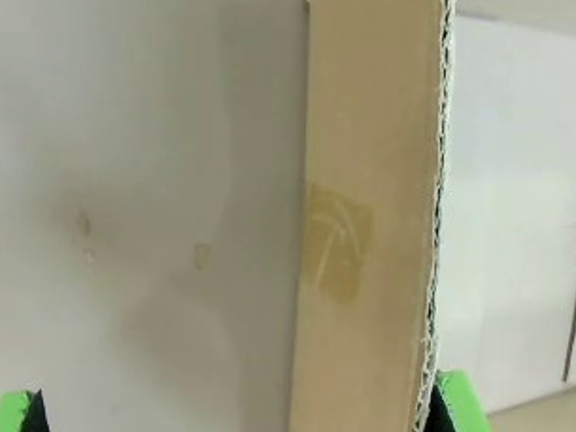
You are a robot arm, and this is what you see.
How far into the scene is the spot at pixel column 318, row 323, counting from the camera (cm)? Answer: Estimated at 32.8 cm.
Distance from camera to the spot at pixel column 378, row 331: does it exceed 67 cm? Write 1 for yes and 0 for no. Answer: 0
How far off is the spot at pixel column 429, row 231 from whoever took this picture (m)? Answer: Close to 0.247 m.
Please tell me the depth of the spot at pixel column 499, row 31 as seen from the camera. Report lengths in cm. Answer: Close to 37.9 cm.
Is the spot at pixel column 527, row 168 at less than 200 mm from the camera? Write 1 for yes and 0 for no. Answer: 0
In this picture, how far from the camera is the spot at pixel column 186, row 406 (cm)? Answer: Maybe 32.9 cm.
